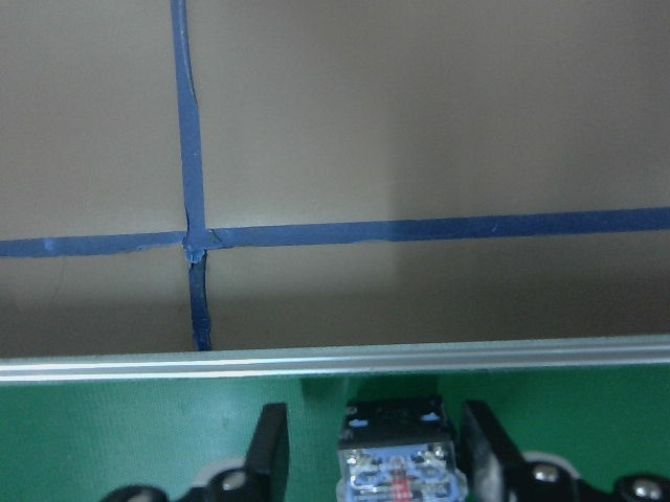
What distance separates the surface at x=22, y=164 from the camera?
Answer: Around 9.8 inches.
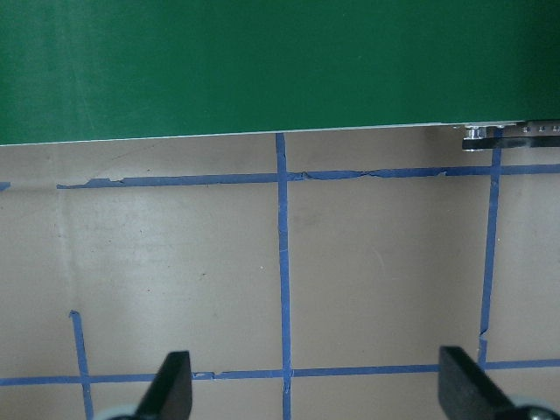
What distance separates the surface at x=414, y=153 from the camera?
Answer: Around 17.7 inches.
